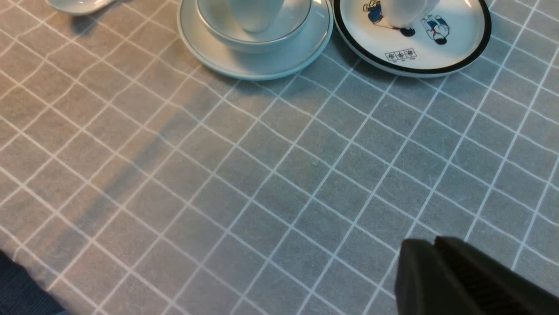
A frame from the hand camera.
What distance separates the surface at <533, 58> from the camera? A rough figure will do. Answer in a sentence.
The depth is 484 millimeters.
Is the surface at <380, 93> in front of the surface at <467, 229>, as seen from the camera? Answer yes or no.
no
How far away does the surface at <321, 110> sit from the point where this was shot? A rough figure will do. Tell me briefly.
Roughly 439 millimeters.
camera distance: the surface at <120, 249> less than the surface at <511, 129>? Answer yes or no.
yes
